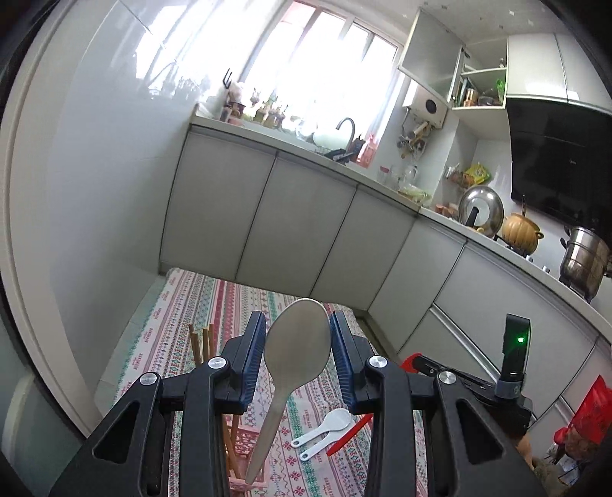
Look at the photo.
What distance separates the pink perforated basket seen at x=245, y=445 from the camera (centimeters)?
Looks like 26.3 cm.
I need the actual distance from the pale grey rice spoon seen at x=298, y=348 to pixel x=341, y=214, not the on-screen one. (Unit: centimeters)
~103.9 cm
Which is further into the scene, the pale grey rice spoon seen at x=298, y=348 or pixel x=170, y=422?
The pale grey rice spoon seen at x=298, y=348, it's more distant.
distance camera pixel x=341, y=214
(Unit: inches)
Looks like 43.4 in.
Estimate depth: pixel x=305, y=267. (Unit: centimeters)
Close to 118.4 cm.
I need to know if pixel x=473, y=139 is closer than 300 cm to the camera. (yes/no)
yes
